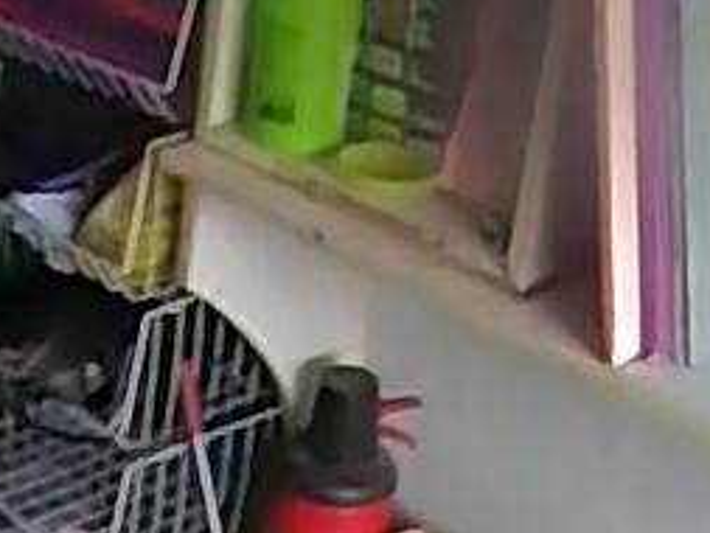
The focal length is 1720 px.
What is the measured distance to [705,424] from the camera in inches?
55.28

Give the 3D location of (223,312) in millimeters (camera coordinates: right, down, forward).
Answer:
(-133, 47, 1730)

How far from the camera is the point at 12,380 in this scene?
1.82 m

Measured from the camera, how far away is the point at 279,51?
1.56m

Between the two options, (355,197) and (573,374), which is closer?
(573,374)

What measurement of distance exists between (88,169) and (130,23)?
0.15 meters

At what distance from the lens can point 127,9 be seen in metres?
1.60

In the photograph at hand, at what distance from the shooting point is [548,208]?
1.41 metres

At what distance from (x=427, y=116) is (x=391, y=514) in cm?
47.6

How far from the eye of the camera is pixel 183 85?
5.306 ft

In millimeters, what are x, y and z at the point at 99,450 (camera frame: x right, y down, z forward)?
(-275, 198, 1836)

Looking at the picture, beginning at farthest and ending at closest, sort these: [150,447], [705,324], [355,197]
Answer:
[150,447] > [355,197] > [705,324]

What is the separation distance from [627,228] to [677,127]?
0.10 m

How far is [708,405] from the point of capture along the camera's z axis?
1.38 m

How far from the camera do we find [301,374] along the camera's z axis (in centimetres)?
180.9

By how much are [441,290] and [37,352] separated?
47.2cm

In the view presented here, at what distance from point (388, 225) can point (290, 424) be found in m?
0.41

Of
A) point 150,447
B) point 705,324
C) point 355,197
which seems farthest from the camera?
point 150,447

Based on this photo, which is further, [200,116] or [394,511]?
[394,511]

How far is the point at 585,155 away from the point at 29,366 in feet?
2.27

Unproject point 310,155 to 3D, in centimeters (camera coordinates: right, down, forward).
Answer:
(-4.1, -10.1, 157.9)

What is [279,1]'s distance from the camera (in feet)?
5.04

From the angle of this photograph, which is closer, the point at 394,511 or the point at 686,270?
the point at 686,270
